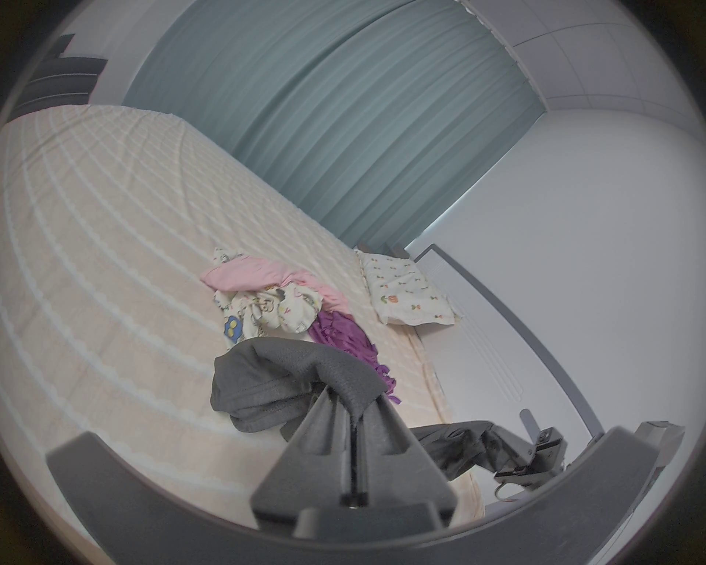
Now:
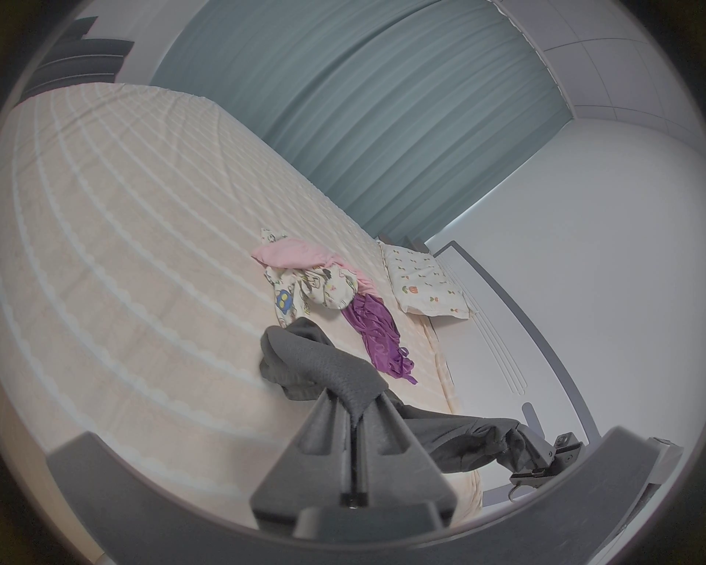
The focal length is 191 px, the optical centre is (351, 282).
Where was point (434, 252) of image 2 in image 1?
[414, 257]
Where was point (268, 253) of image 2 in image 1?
[217, 275]
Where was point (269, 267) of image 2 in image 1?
[218, 291]
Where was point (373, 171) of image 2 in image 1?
[346, 179]
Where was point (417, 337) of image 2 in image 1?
[401, 348]
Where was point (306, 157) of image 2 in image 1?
[277, 169]
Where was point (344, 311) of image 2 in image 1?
[310, 332]
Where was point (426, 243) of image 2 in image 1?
[406, 248]
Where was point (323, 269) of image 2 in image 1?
[277, 289]
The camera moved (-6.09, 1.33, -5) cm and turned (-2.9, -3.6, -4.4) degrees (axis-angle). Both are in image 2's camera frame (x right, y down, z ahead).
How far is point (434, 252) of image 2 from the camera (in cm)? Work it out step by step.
Same point in image 1: (414, 257)
Lens distortion: small
Corrected for the turn = (414, 257) rotated by (2.9, 3.6, 4.4) degrees = (430, 252)
Parallax in x = 430 - 434 = -4 px, too small to triangulate
Depth ≈ 148.7 cm
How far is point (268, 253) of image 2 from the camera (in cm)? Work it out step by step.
Same point in image 1: (217, 275)
Lens distortion: too large to triangulate
Depth ≈ 39.4 cm
